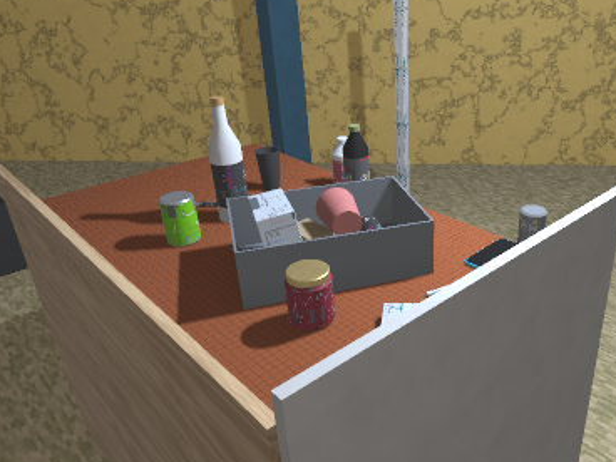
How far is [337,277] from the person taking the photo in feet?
3.59

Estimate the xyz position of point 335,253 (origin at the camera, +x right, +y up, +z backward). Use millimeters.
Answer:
(53, -43, -1070)

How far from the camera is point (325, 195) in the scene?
1193 mm

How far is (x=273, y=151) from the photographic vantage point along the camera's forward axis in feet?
5.27

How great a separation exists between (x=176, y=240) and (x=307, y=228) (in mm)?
319

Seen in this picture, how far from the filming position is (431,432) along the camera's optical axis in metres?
0.80

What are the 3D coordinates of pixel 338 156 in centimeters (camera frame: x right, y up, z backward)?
(8.5, 20.3, -154.1)

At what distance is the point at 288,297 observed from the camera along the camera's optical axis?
987 mm

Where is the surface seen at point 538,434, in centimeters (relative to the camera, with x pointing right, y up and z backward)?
(45.2, -40.4, -106.4)

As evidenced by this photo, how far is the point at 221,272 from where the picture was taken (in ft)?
4.01

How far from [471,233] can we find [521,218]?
0.22 m

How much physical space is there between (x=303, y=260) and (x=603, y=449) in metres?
1.24

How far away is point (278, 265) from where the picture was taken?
1.06 meters

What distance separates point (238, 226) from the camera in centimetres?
129.2

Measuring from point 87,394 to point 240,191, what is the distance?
2.465 ft

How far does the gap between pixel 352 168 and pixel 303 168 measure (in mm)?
323

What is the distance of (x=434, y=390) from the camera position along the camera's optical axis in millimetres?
767
